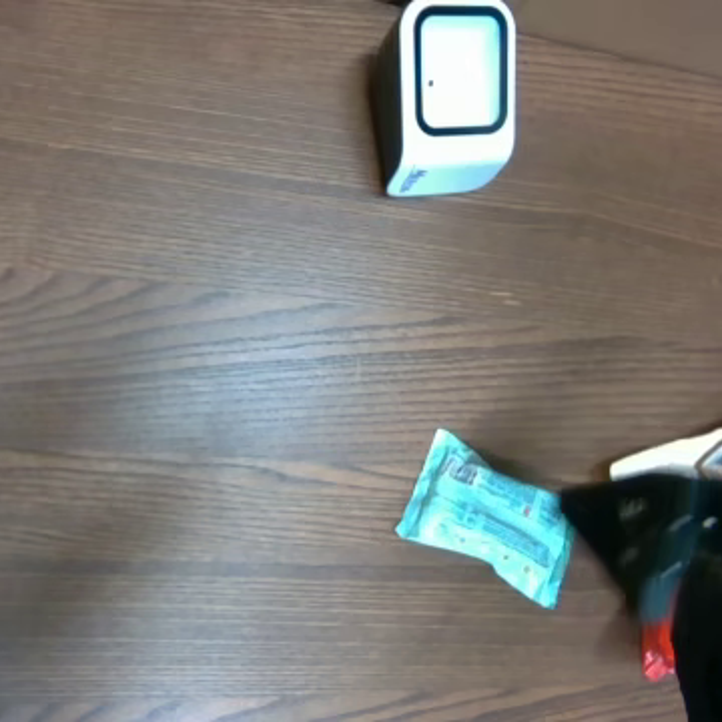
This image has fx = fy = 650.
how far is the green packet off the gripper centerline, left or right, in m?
Right 0.126 meters
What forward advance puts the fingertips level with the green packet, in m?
About 0.324 meters
